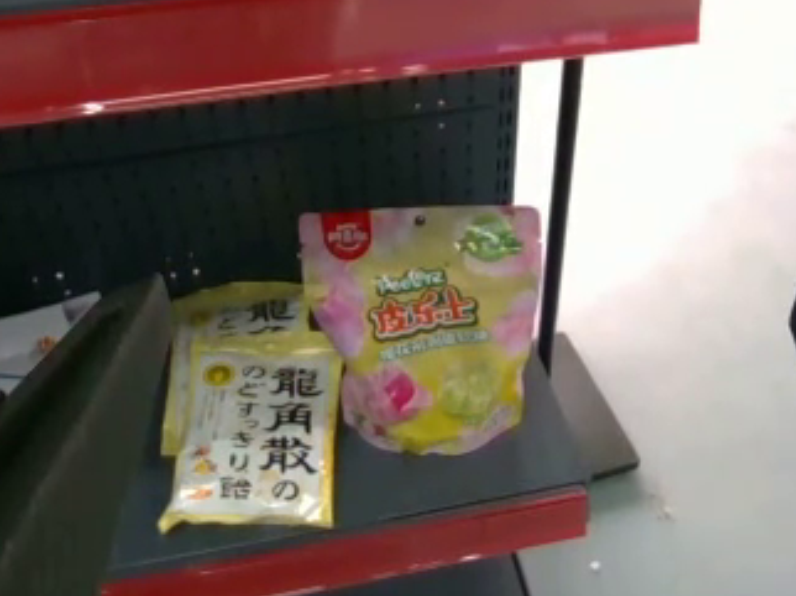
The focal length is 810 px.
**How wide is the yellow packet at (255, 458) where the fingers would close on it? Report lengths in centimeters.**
Around 11.8cm

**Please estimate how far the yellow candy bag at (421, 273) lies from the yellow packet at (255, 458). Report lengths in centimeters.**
Around 20.2cm

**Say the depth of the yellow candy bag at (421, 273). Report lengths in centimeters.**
Around 58.3cm

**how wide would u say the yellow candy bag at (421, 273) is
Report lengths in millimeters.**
Around 154mm

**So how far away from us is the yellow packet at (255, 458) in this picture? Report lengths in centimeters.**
Around 64.0cm

